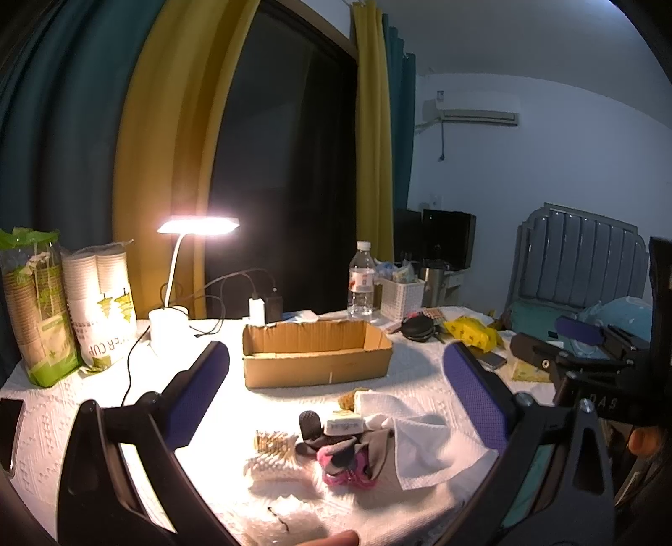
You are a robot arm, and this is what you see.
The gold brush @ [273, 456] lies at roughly 9 inches from the camera.
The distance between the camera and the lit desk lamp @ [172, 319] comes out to 18 inches.
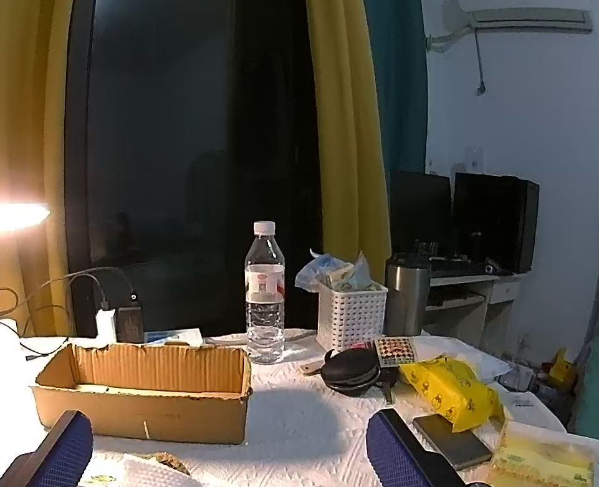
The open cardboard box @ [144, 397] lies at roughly 14 inches from the camera.
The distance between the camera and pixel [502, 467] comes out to 11 inches.
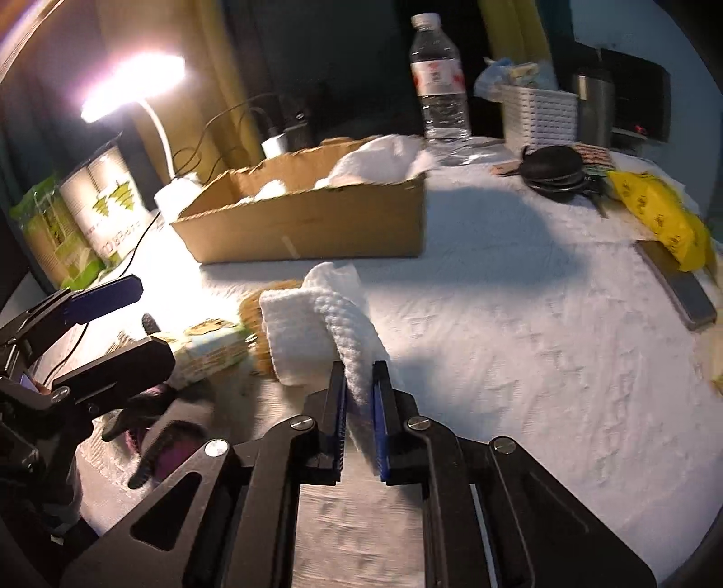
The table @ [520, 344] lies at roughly 6 inches from the camera.
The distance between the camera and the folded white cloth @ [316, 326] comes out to 5 inches.
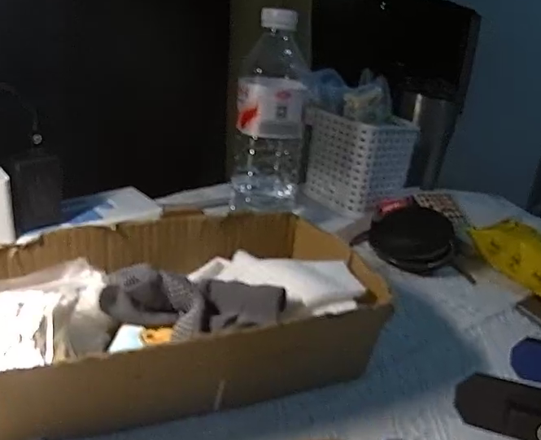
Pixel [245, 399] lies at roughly 11 inches from the camera.
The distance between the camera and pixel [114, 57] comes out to 37 inches.
